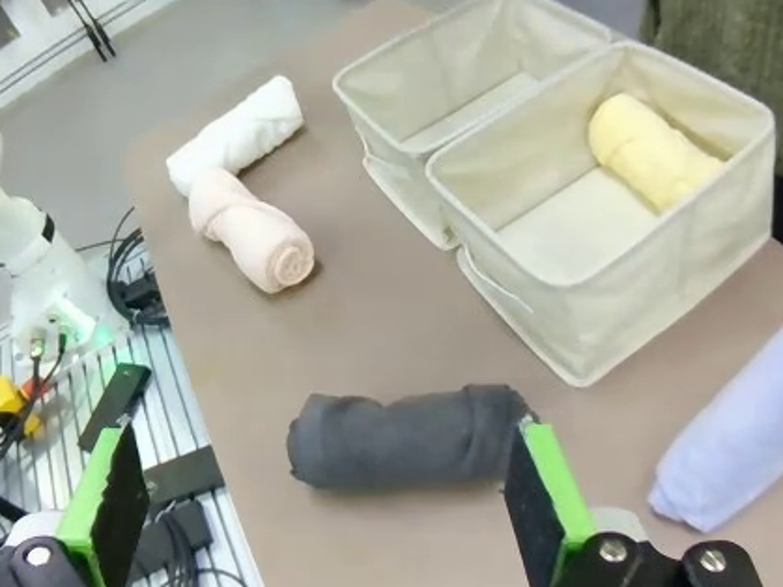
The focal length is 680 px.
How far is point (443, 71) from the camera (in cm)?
85.2
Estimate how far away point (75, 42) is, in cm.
422.5
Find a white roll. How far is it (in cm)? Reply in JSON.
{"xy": [266, 118], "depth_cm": 95.0}
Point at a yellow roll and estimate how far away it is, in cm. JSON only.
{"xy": [636, 146], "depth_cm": 63.1}
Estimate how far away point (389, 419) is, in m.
0.54
